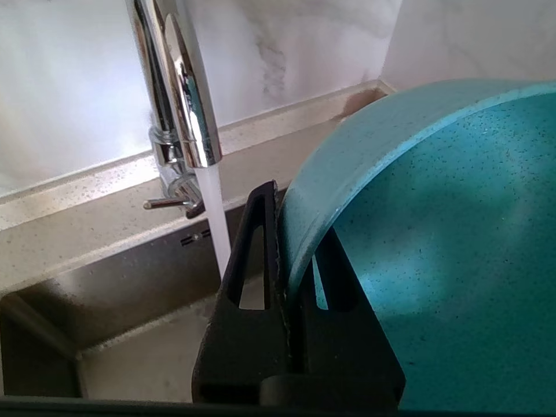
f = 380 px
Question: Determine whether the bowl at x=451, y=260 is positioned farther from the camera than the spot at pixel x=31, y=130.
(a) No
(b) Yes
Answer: (a) No

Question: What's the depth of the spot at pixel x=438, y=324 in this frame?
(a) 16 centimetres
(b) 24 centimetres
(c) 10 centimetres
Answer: (a) 16 centimetres

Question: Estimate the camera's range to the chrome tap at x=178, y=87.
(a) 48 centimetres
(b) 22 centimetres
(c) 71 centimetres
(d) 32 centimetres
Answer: (b) 22 centimetres

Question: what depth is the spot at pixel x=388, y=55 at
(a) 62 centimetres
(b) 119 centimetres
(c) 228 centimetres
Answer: (a) 62 centimetres

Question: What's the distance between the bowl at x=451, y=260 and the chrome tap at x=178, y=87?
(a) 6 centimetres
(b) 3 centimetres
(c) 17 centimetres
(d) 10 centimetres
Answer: (c) 17 centimetres

